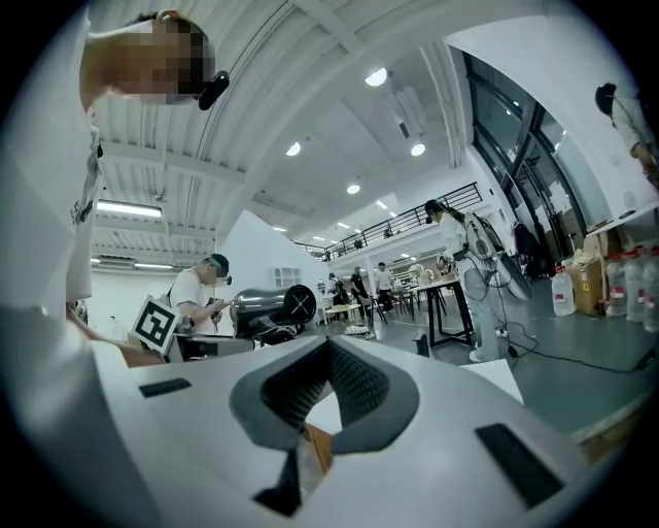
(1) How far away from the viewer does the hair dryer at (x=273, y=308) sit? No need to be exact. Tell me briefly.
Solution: 0.2 m from the camera.
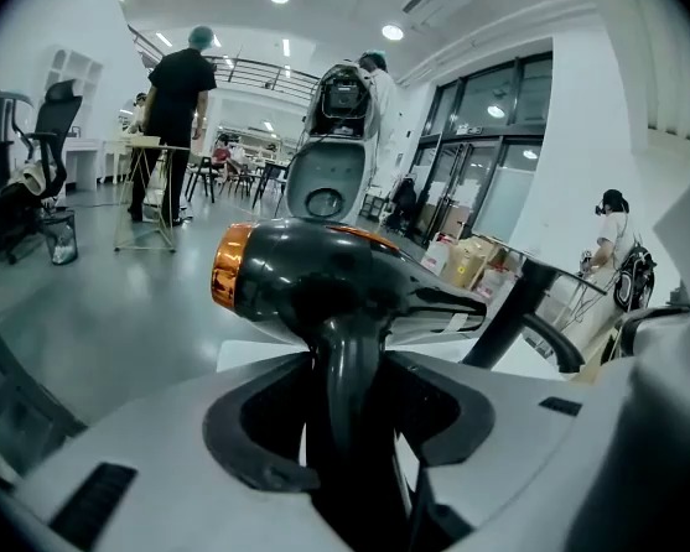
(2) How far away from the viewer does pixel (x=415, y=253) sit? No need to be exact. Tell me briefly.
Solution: 3.2 m from the camera.
